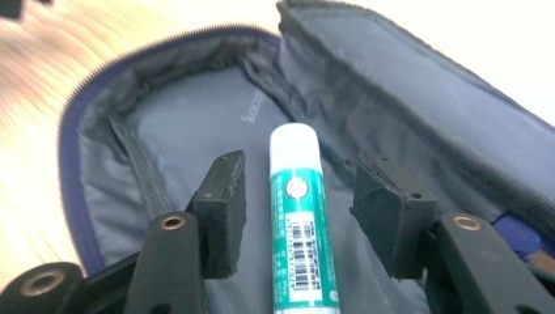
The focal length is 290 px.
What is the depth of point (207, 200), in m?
0.069
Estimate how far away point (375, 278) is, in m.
0.123
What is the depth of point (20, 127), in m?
0.188
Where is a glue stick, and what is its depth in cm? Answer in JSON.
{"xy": [305, 285], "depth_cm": 10.2}
